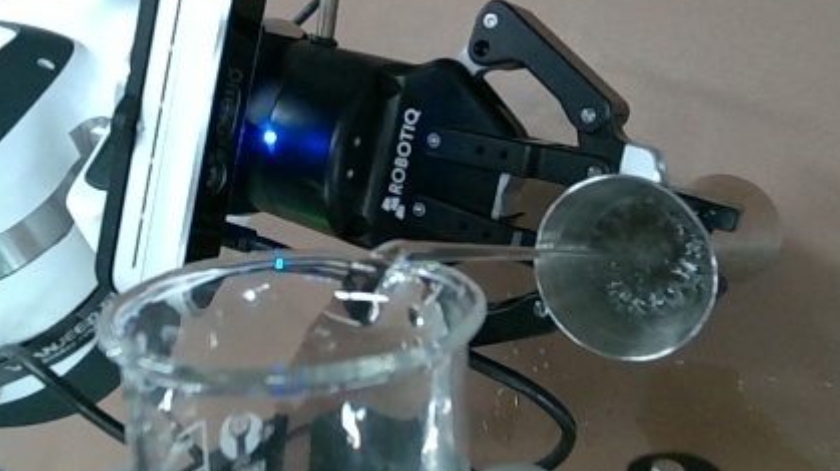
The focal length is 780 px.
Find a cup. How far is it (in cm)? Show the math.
Position in the image: (291, 381)
Opposite edges: (127, 432), (466, 432)
Apparent size = 466 - 127 = 339 px
Physical size: about 5.0 cm
Depth = focal length * physical size / apparent size = 780 * 5.0 / 339 = 11.5 cm
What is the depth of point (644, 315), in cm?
21.1
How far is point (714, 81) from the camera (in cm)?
42.3
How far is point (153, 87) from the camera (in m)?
0.253
